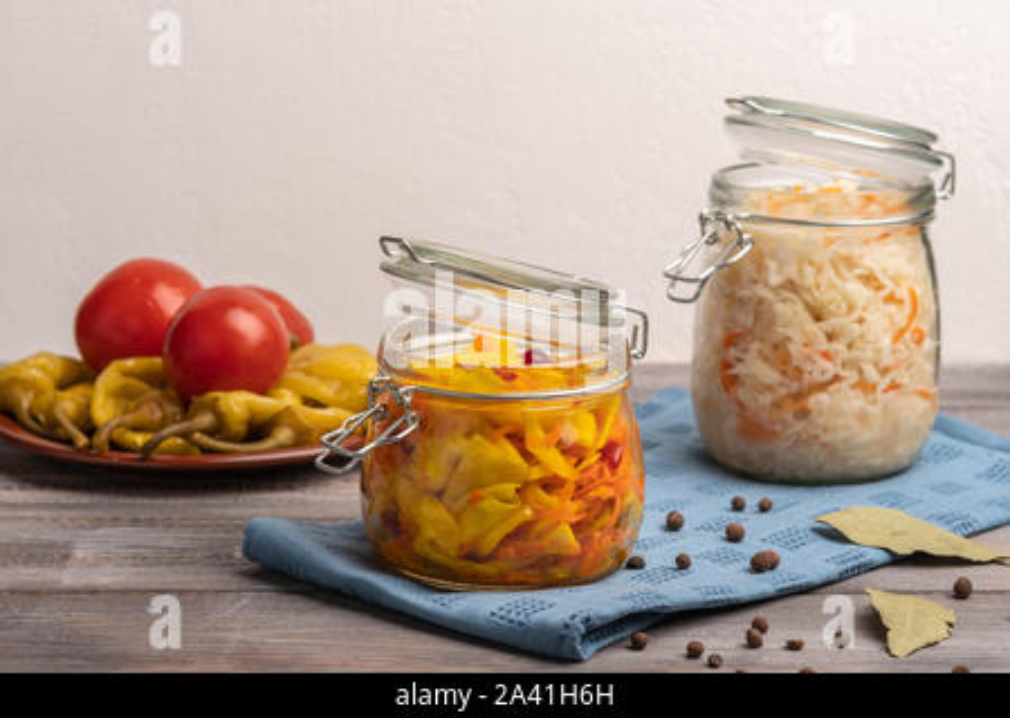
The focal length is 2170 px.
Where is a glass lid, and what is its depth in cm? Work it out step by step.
Location: (512, 286)
Edge pixels: (382, 250), (647, 324)
Size in the image = √((647 - 382)² + (324 - 250)²) = 275 px
Real size ≈ 10.4 cm
Distance = focal length · real size / size in the image = 2170 · 10.4 / 275 = 82.1 cm
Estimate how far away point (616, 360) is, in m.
0.844
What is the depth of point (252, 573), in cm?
86.3
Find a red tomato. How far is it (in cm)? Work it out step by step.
Location: (131, 310)
Edge pixels: (81, 353), (185, 270)
Size in the image = √((185 - 81)² + (353 - 270)²) = 133 px
Real size ≈ 6.5 cm
Distance = focal length · real size / size in the image = 2170 · 6.5 / 133 = 106.1 cm
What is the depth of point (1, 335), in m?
1.295
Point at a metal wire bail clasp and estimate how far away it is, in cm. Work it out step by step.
Location: (362, 420)
Edge pixels: (322, 470), (414, 387)
Size in the image = √((414 - 322)² + (470 - 387)²) = 124 px
Real size ≈ 4.8 cm
Distance = focal length · real size / size in the image = 2170 · 4.8 / 124 = 84.0 cm
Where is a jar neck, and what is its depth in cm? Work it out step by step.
Location: (497, 362)
Edge pixels: (380, 353), (627, 369)
Size in the image = √((627 - 380)² + (369 - 353)²) = 248 px
Real size ≈ 9.6 cm
Distance = focal length · real size / size in the image = 2170 · 9.6 / 248 = 84.0 cm
